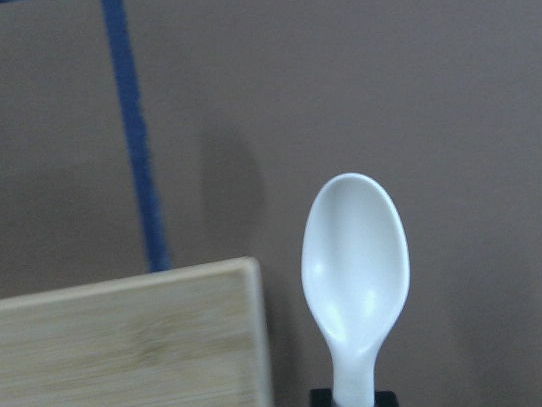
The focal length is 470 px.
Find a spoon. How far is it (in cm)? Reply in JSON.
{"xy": [354, 249], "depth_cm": 16.2}
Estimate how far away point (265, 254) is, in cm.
21.1
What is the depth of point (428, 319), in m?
0.216
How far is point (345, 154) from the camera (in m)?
0.216
